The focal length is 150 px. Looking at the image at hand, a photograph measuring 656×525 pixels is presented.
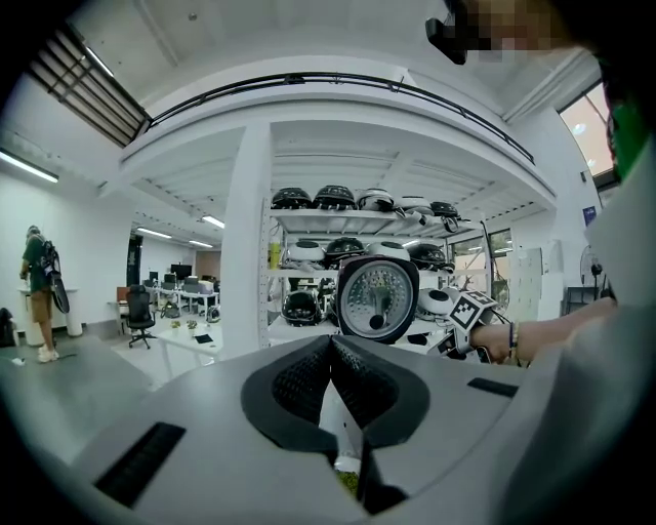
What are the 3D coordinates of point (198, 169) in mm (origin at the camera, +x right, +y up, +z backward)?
(-1899, 1364, -1701)

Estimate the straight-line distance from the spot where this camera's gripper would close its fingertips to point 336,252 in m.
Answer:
0.97

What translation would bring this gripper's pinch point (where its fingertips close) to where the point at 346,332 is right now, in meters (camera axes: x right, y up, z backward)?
(0.049, -0.146, -0.299)

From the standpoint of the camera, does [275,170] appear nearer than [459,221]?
No

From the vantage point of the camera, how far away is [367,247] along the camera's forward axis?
1.26 meters

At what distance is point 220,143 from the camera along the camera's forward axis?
1.12 metres

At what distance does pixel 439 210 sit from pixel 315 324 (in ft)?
4.74

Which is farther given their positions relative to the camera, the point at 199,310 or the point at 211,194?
the point at 199,310

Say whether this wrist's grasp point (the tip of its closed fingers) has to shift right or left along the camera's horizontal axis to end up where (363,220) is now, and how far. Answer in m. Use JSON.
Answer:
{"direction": "right", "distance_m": 0.293}

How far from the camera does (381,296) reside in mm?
441

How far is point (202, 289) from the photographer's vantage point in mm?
3835

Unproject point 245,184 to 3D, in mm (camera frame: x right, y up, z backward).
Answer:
(-559, 536, -932)

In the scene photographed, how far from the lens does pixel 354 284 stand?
1.376ft

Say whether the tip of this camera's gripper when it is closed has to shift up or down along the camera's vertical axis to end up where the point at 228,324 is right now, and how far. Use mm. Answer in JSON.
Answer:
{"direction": "down", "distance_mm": 354}

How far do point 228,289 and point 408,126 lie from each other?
1956 millimetres

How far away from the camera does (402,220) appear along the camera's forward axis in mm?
1066

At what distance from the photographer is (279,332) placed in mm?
1022

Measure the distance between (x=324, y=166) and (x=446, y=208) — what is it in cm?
164.2

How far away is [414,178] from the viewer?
7.002 feet

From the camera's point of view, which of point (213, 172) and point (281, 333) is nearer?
point (281, 333)

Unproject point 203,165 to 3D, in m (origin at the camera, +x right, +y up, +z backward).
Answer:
(-1.750, 1.367, -1.645)

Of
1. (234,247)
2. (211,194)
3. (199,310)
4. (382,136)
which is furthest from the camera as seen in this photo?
(199,310)

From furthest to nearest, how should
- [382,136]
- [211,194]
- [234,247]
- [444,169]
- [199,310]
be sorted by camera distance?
[199,310] → [211,194] → [444,169] → [382,136] → [234,247]

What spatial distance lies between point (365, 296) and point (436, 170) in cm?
253.7

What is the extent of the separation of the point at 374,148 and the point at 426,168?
2.994 ft

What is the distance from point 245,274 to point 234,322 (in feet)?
1.06

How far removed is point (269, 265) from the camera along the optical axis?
105.0cm
